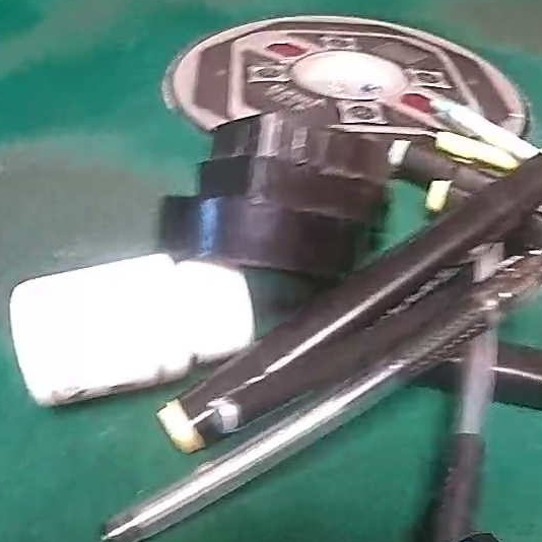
Compared with the black tape roll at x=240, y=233, does the labelled white bottle at x=127, y=325 have more room between it and the photo's top edge?

yes

Hooking the labelled white bottle at x=127, y=325 and towing it leftward across the picture would take it which way, toward the centre or away from the centre?

away from the centre

If the box drawn around the black tape roll is expanded until it covers the labelled white bottle at x=127, y=325 too, which vertical edge of the box stays where it was, the left or right one?

right

